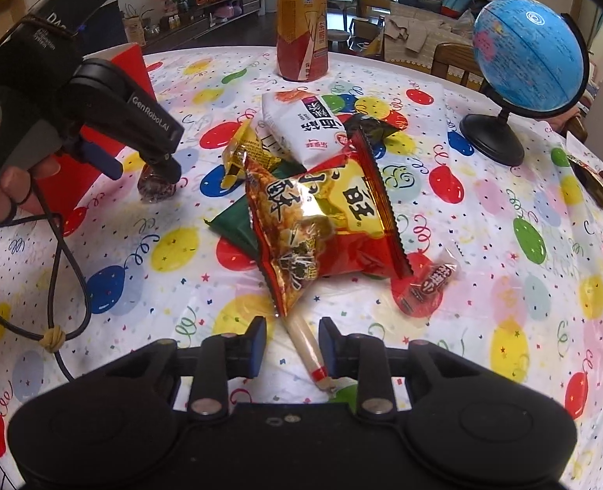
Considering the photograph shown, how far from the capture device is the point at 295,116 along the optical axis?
0.240 metres

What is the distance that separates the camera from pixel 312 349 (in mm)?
164

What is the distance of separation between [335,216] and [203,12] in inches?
141.27

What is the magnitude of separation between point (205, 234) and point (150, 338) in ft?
0.294

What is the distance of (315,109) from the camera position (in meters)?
0.240

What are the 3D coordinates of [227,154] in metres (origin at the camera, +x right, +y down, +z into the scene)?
(-0.063, -0.078, 0.236)

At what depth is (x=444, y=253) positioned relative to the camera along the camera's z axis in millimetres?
204

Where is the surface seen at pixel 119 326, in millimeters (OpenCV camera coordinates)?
(-131, 58, 175)

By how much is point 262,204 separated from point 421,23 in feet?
6.235

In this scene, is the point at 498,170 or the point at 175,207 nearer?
the point at 175,207

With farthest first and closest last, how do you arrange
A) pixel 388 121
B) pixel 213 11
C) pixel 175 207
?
pixel 213 11
pixel 388 121
pixel 175 207

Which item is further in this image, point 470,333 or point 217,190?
point 217,190

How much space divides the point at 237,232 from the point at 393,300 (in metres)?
0.119

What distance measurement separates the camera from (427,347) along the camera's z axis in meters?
0.085

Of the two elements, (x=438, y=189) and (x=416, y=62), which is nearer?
(x=438, y=189)

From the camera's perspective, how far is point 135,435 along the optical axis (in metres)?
0.040

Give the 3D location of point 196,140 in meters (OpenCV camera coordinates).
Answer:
(-0.113, -0.115, 0.290)

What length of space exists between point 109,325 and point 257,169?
155 millimetres

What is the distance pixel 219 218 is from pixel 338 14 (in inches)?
173.25

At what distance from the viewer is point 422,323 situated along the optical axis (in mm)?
177

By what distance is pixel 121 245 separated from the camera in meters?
0.214

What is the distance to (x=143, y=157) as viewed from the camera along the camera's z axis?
0.177 metres

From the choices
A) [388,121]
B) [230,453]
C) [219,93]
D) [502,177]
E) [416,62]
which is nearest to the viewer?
[230,453]
